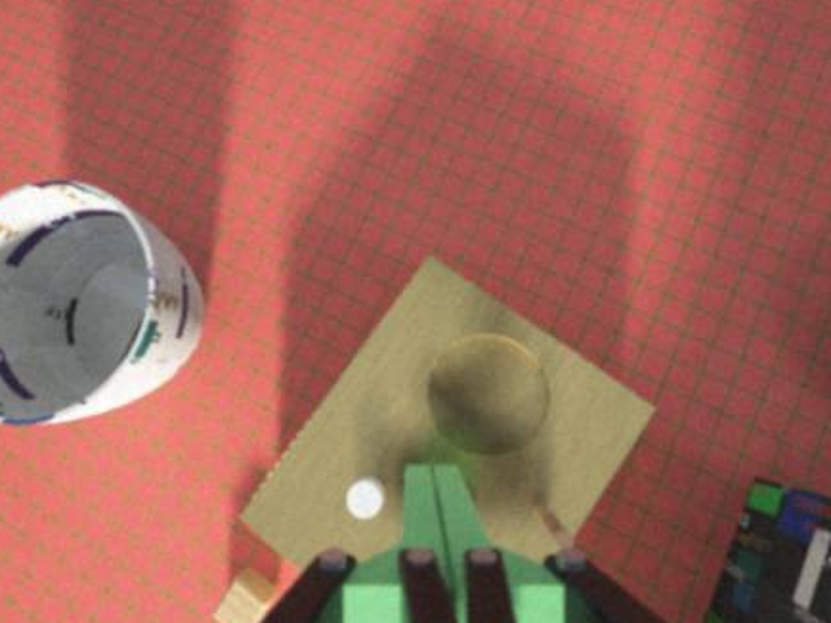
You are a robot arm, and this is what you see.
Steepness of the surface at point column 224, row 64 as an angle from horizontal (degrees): 0
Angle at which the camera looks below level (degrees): 82
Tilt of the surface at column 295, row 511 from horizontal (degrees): 0
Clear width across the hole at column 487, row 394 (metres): 0.05
